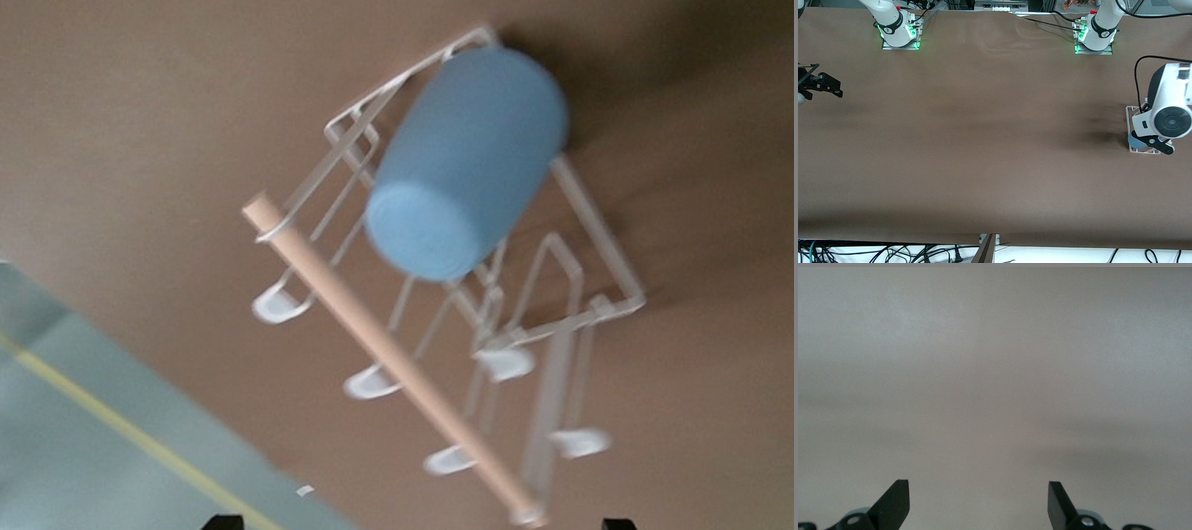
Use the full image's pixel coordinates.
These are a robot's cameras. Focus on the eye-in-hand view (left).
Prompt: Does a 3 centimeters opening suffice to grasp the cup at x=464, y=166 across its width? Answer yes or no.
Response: no

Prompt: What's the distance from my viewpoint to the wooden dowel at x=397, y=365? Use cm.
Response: about 29.5 centimeters

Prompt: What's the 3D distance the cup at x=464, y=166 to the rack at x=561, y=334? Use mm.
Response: about 237 millimeters

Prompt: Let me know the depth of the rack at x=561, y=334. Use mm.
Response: about 472 millimeters

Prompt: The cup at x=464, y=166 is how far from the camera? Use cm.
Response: about 26.4 centimeters

